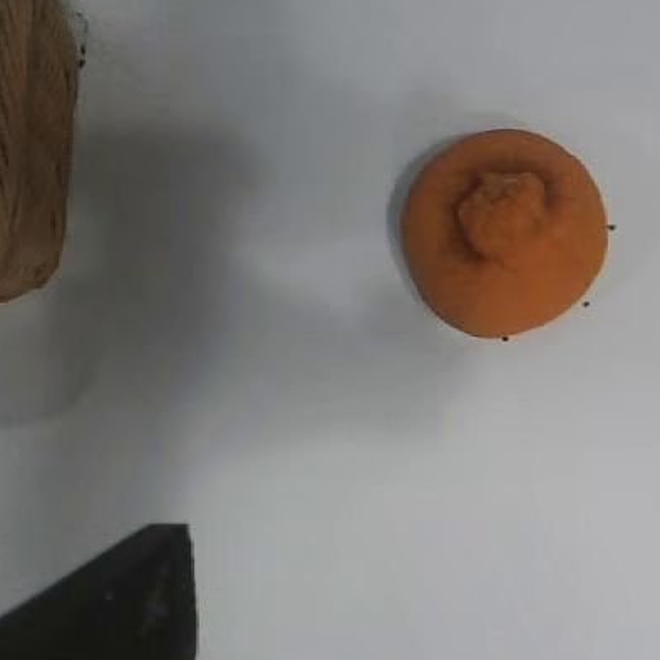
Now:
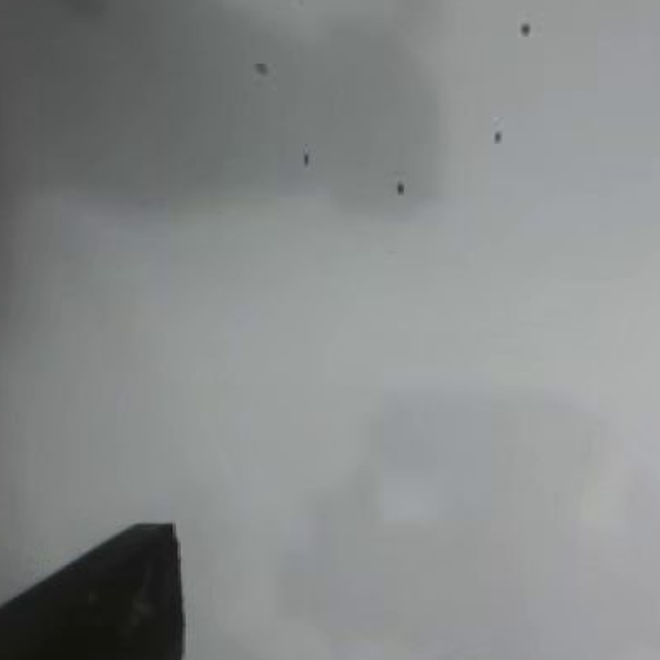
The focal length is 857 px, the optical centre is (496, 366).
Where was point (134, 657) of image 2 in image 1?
on the gripper
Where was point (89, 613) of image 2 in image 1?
on the gripper
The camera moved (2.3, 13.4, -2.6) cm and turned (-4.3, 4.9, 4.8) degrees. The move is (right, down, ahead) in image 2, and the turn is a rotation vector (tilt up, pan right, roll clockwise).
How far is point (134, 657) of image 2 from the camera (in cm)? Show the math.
In image 1: it moves with the camera, so can't triangulate
Depth ≈ 10.6 cm
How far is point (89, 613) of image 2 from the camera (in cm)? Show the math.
In image 1: it moves with the camera, so can't triangulate
Depth ≈ 9.6 cm
